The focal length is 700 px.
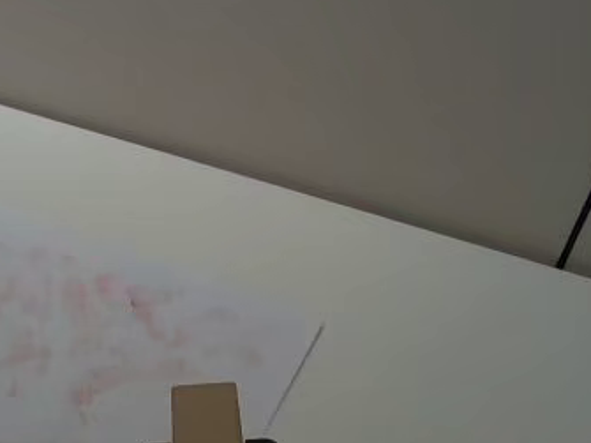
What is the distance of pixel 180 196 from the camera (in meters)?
0.450

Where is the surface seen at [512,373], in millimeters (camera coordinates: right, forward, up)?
(108, 362, -77)

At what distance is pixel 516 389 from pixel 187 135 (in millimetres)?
278

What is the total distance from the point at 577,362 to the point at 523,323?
0.034 m

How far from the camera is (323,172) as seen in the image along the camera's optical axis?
486 millimetres

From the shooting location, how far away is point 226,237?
0.421 metres

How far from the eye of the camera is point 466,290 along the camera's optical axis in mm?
421

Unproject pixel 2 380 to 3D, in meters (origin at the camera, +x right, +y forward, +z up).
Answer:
(-0.126, 0.281, -0.068)

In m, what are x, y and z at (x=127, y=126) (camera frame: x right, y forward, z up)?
(-0.124, 0.512, 0.071)

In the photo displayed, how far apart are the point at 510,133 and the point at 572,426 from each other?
0.592 ft

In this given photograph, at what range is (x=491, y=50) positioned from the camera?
16.67 inches

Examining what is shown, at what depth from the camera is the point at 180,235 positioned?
0.413 metres

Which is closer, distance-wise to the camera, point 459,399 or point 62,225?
point 459,399

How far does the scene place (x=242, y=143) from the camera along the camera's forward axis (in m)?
0.493

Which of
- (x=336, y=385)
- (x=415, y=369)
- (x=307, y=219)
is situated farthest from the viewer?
(x=307, y=219)

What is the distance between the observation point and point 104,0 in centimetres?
47.3

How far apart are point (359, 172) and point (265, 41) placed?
10.5 centimetres

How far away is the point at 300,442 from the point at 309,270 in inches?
5.19

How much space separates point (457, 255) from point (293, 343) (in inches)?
5.97

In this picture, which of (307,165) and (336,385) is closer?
(336,385)

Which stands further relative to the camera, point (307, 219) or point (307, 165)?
point (307, 165)

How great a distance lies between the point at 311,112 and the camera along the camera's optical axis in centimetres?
46.9

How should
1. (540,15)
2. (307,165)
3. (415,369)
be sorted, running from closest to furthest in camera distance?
(415,369)
(540,15)
(307,165)
